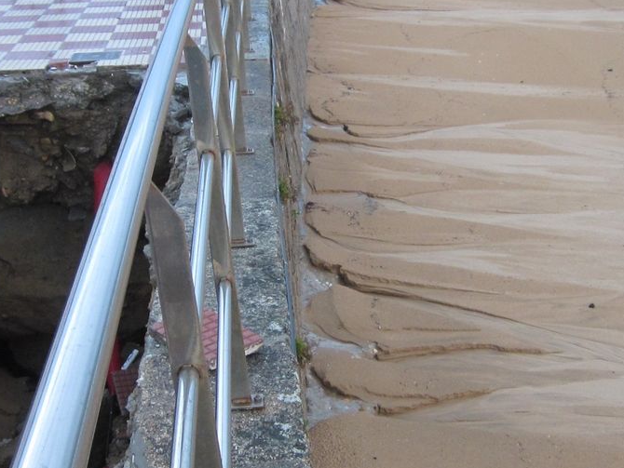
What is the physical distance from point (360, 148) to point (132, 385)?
2.38 metres

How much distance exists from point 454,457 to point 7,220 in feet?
11.7

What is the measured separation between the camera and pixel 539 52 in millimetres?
8299

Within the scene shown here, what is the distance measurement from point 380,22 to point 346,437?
6.50 metres

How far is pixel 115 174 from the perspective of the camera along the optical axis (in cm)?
120

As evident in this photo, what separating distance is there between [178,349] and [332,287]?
10.0 ft

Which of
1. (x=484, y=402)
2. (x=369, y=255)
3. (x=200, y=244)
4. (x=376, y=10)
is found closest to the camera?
(x=200, y=244)

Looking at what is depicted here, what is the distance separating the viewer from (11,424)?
5839 mm

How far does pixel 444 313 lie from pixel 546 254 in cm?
84

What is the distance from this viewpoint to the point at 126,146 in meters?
1.29

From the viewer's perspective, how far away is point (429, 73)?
779cm

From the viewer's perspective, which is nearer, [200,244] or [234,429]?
[200,244]

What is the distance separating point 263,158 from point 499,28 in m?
5.93

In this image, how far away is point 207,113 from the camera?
219cm

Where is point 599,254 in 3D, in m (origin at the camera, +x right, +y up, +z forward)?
(1.49, -0.11, 4.81)

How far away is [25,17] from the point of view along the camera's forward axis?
6.57m

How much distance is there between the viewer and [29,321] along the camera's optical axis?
643 centimetres

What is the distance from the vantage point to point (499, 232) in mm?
5094

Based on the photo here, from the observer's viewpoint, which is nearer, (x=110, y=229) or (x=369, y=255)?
(x=110, y=229)

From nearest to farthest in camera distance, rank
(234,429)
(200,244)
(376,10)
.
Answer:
(200,244) < (234,429) < (376,10)

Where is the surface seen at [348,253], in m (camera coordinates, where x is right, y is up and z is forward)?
(0.19, -0.10, 4.84)

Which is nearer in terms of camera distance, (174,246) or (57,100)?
(174,246)

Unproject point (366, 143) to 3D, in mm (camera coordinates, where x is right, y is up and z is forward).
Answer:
(371, 614, 6360)
